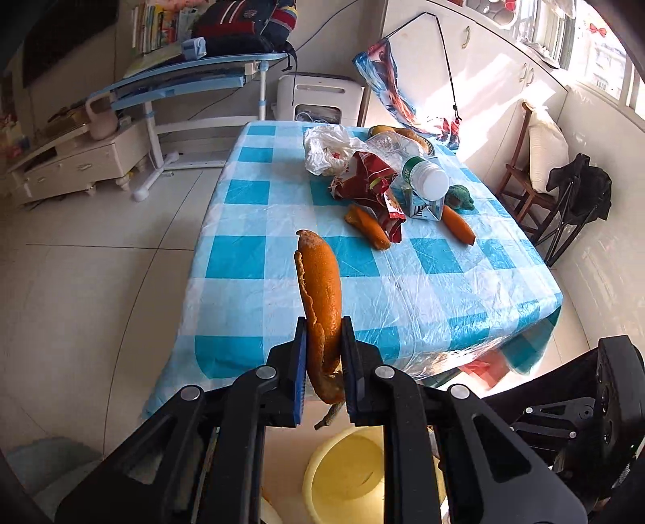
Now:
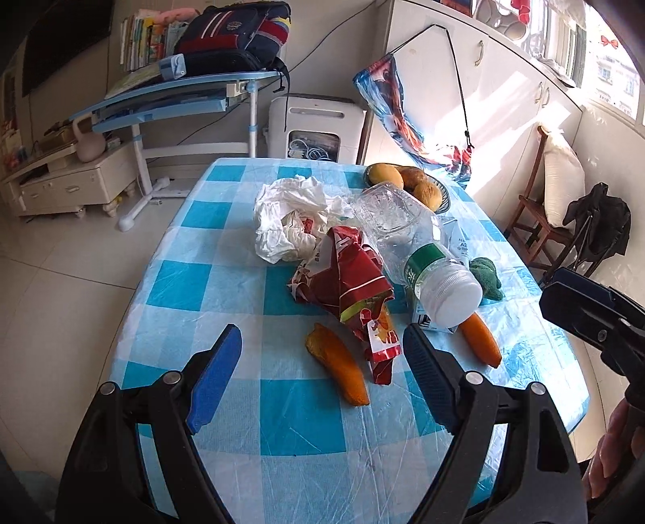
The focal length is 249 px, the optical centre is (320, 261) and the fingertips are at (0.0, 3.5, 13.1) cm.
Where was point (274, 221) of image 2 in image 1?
[318, 149]
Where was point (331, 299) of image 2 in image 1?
[358, 193]
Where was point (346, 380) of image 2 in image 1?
[375, 231]
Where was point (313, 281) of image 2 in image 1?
[345, 184]
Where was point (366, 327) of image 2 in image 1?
[383, 197]
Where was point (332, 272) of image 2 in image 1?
[357, 177]
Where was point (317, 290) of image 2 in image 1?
[348, 189]
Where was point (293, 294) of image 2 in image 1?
[332, 193]
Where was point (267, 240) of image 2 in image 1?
[314, 159]
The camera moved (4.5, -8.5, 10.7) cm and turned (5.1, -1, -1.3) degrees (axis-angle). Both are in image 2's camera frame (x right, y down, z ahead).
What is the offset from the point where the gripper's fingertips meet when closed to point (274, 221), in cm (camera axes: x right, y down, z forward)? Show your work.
In image 1: (318, 149)
Lens distortion: small
With the camera's turn undone = (318, 149) rotated by (-5.1, 1, 1.3) degrees = (325, 175)
Disparity in x = 325 - 274 = 51 px
Pixels from centre = 325 - 320 = 5 px
Depth = (focal length · move right - pixels from centre · move ahead) / disparity = (249 · 4.5 - 5 · 10.7) / 51 = (1120.5 - 53.5) / 51 = 1067 / 51 = 20.9 cm
Right of the camera = (x - centre x) · depth / focal length = (274 - 320) · 20.9 / 249 = -3.9 cm
Down from the camera = (y - centre y) · depth / focal length = (221 - 261) · 20.9 / 249 = -3.4 cm
Offset = (right, down, depth) - fingertips = (-3.9, -3.4, 20.9) - (0.0, 3.5, 13.1) = (-3.9, -6.9, 7.8) cm
Between the fingers? no
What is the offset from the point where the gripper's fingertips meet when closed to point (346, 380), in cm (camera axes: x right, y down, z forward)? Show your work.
In image 1: (375, 231)
Lens distortion: too large to triangulate
Depth ≈ 14.8 cm
Right of the camera ≈ 1.7 cm
Down from the camera ≈ 7.7 cm
Offset = (right, down, depth) - fingertips = (1.7, 7.7, 14.8) - (0.0, 3.5, 13.1) = (1.7, 4.2, 1.7) cm
Between the fingers? no
